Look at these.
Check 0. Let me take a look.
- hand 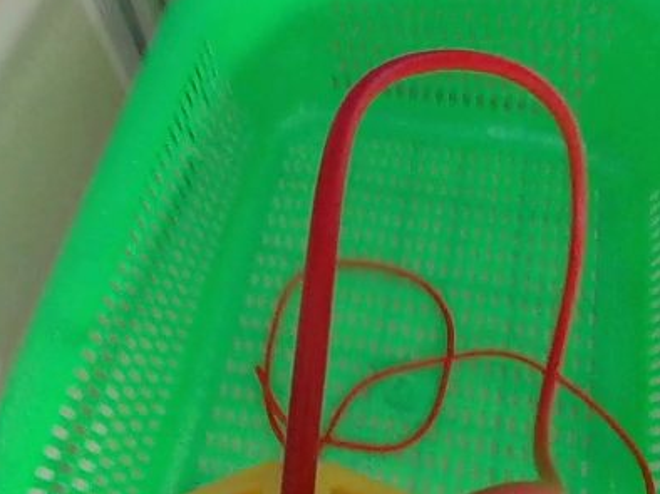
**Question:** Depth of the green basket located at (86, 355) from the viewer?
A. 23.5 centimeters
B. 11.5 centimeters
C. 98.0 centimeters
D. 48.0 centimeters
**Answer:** A.

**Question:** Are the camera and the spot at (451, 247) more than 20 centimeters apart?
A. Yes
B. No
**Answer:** A.

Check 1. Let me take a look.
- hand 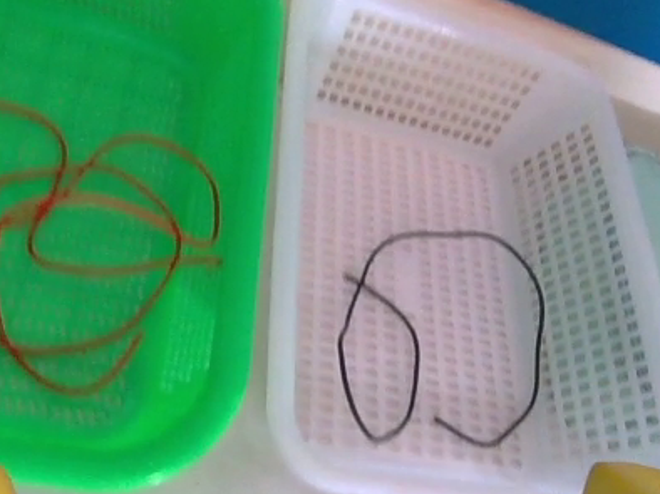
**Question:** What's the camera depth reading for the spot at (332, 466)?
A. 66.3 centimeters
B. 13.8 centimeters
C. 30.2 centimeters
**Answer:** C.

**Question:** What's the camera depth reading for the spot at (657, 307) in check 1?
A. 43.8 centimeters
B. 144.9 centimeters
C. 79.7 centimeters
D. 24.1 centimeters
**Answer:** A.

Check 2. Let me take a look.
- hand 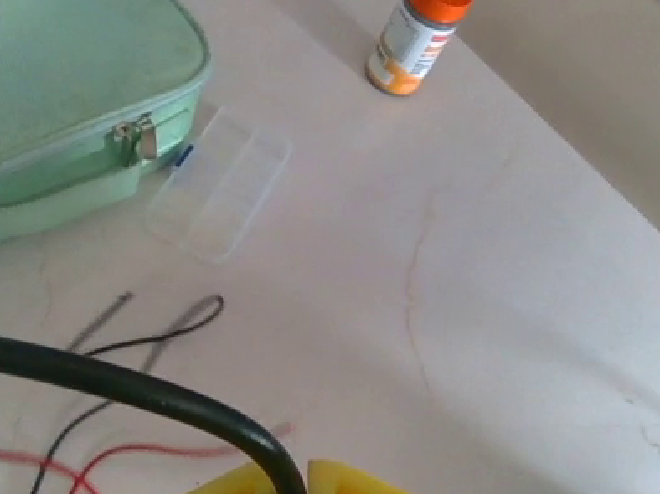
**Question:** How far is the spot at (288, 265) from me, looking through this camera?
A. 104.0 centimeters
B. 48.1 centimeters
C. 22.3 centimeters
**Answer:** B.

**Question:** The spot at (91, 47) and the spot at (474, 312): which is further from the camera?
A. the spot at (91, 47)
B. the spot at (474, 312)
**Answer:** B.

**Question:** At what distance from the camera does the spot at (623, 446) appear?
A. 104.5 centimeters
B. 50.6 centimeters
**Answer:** B.

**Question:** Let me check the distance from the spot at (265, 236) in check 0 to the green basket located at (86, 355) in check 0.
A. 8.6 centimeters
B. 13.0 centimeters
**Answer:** B.

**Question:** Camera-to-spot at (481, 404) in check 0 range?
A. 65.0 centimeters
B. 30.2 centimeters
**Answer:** B.

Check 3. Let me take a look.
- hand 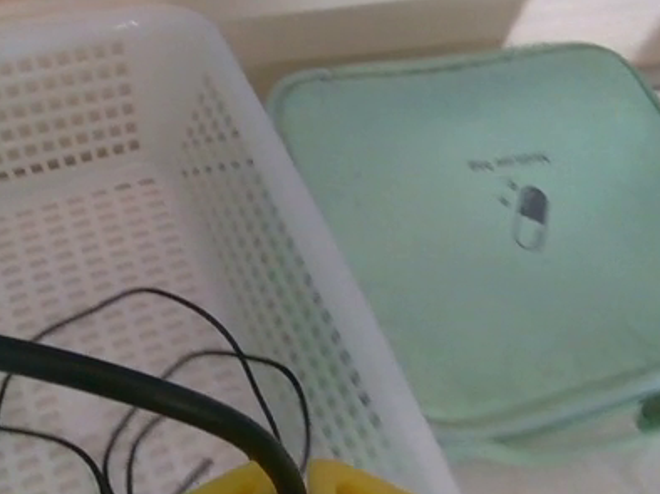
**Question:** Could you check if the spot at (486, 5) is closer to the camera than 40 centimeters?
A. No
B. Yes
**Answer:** A.

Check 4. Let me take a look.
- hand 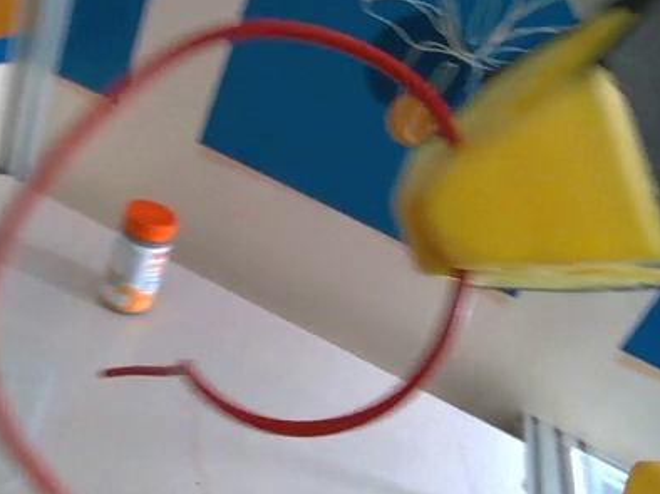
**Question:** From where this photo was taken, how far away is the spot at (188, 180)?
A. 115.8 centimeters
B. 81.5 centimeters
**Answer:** B.

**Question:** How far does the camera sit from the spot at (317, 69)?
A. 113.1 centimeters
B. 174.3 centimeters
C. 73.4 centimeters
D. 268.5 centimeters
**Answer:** C.

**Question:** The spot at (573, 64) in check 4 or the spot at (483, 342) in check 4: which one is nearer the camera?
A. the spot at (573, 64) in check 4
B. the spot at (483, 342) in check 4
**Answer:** A.

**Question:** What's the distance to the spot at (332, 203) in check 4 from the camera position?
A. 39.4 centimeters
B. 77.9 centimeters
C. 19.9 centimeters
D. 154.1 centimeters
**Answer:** B.

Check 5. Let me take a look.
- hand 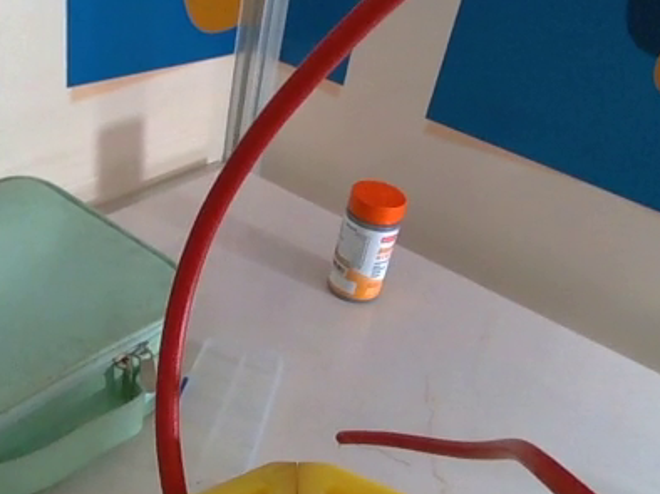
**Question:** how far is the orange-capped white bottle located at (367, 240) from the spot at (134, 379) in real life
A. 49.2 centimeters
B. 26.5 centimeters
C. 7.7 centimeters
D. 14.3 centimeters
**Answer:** B.

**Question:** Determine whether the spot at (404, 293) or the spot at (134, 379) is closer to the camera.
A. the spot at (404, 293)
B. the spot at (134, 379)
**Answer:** B.

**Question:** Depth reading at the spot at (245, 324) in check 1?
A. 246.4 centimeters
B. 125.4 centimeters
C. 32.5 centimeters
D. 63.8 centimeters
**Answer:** C.

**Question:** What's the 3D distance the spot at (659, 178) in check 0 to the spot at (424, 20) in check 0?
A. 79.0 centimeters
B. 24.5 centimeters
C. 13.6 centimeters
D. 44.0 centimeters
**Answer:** C.

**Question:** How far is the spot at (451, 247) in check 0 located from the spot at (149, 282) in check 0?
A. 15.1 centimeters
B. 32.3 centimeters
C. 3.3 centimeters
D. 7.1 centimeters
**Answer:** A.

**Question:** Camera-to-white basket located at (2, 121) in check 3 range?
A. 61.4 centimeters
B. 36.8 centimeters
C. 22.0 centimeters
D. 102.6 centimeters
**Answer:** B.

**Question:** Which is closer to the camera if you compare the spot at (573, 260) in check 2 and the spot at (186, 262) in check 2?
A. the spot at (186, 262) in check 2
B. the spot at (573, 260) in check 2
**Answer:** A.

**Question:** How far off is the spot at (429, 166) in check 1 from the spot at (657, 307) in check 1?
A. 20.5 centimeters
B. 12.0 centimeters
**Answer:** A.

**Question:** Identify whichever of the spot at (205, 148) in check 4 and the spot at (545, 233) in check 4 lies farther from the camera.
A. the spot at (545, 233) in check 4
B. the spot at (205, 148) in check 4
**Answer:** B.

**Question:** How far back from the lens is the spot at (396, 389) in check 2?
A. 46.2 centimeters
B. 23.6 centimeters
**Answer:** A.

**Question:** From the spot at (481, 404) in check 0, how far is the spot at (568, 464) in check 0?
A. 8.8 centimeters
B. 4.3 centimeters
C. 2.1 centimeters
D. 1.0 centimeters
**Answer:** B.

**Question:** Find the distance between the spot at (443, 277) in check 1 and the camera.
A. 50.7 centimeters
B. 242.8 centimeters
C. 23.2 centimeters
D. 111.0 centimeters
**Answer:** A.

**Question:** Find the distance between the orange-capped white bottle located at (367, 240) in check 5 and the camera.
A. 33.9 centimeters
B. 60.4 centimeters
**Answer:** B.

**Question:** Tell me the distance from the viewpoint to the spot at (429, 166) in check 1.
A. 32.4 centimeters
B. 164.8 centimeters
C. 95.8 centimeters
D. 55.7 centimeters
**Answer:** D.

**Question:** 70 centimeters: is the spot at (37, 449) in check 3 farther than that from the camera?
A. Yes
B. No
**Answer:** B.

